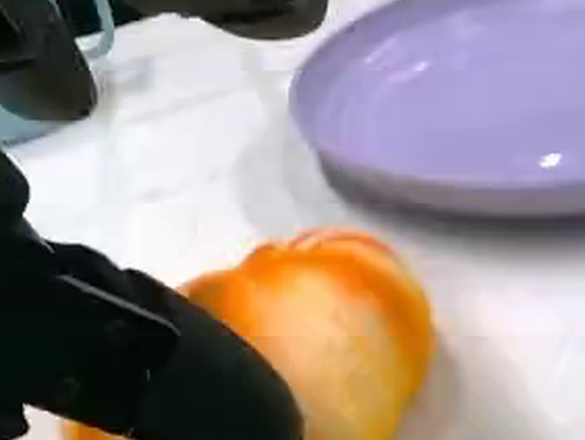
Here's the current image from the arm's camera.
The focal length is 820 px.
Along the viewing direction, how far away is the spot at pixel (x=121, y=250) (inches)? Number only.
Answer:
13.1
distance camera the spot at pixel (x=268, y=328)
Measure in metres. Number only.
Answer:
0.196
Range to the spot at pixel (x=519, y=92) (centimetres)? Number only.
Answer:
35.3
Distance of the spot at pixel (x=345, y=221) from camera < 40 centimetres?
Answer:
yes
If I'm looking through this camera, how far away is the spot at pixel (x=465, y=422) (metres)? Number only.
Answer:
0.225
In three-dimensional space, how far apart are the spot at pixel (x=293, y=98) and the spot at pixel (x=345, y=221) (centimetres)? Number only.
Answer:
6.3
